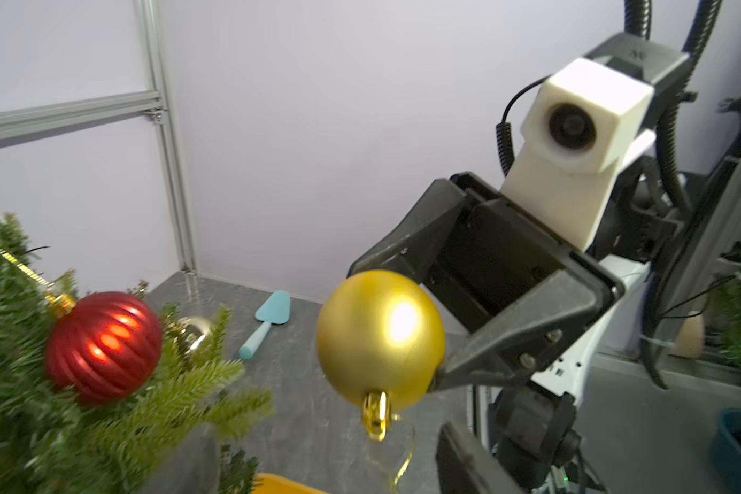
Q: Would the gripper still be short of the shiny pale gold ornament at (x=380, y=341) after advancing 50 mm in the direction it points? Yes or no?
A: No
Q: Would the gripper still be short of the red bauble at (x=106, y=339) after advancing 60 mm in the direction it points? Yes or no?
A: Yes
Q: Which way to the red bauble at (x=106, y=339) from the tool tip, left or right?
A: Left
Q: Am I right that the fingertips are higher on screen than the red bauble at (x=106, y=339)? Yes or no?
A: No
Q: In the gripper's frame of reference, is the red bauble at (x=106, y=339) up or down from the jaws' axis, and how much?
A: Down by 37 mm
